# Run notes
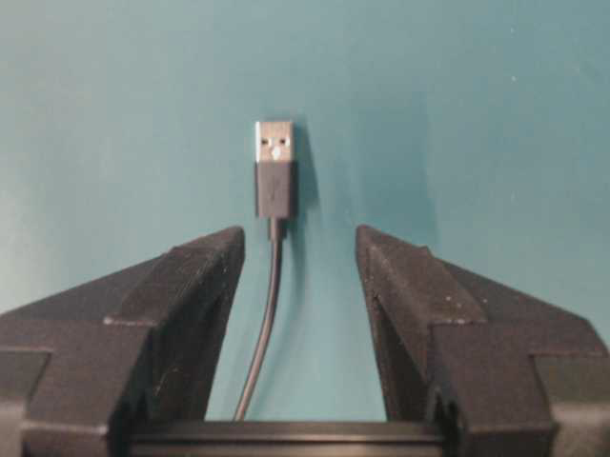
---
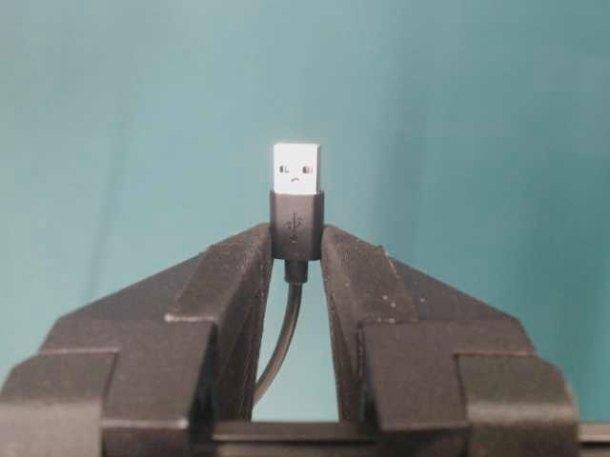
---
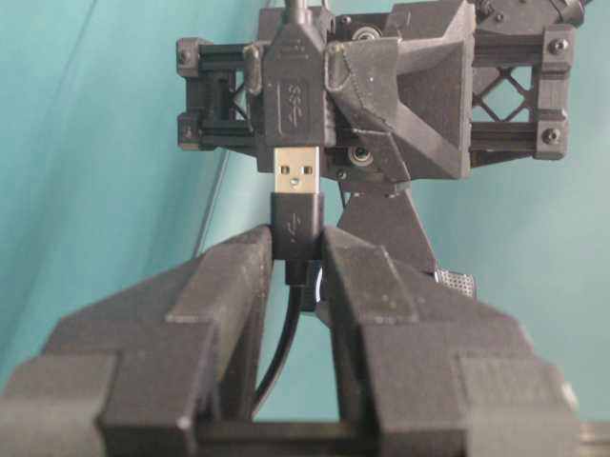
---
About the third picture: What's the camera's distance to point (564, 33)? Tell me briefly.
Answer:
I'd say 4.8 inches.
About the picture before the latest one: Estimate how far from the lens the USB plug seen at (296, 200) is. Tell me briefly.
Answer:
6.1 inches, roughly.
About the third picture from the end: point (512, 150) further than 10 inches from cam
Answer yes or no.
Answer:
No
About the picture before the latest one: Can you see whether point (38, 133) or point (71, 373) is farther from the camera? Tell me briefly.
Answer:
The more distant is point (38, 133).
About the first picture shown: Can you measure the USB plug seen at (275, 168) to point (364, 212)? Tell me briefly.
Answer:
It comes to 1.3 inches.
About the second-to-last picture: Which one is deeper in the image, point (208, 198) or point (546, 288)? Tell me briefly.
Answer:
point (546, 288)
